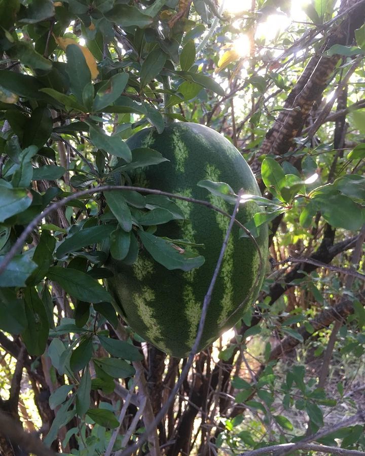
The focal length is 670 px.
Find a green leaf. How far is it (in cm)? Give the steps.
Location: (35, 323)
Edge pixels: (32, 287), (37, 355)
Span in the image = sqrt((37 - 32)**2 + (355 - 287)**2) = 68 px
Real span ~ 5.9 cm
Distance from the camera = focal length * real span / span in the image = 670 * 5.9 / 68 = 58.1 cm
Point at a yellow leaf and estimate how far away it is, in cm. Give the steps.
Location: (84, 52)
Edge pixels: (55, 36), (98, 70)
Span in the image = sqrt((98 - 55)**2 + (70 - 36)**2) = 55 px
Real span ~ 5.2 cm
Distance from the camera = focal length * real span / span in the image = 670 * 5.2 / 55 = 63.3 cm
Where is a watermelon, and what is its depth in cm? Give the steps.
Location: (204, 226)
Edge pixels: (180, 355), (204, 126)
Span in the image = sqrt((204 - 180)**2 + (355 - 126)**2) = 230 px
Real span ~ 23.8 cm
Distance from the camera = focal length * real span / span in the image = 670 * 23.8 / 230 = 69.3 cm
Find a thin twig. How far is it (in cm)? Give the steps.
Location: (133, 425)
Edge pixels: (117, 455), (146, 397)
Span in the image = sqrt((146 - 117)**2 + (455 - 397)**2) = 65 px
Real span ~ 7.7 cm
Distance from the camera = focal length * real span / span in the image = 670 * 7.7 / 65 = 79.4 cm
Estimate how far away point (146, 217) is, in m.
0.606
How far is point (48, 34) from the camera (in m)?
0.615
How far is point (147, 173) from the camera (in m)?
0.685
